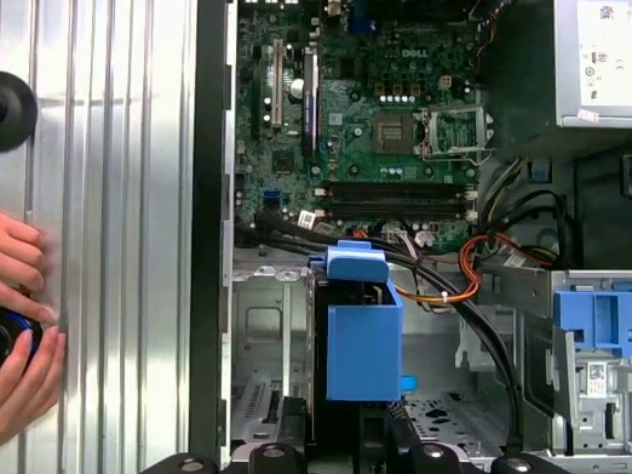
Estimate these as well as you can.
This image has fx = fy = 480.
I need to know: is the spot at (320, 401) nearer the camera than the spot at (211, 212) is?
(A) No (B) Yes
(B) Yes

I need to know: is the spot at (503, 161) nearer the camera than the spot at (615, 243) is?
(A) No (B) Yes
(A) No

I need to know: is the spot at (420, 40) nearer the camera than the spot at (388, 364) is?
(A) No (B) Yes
(A) No

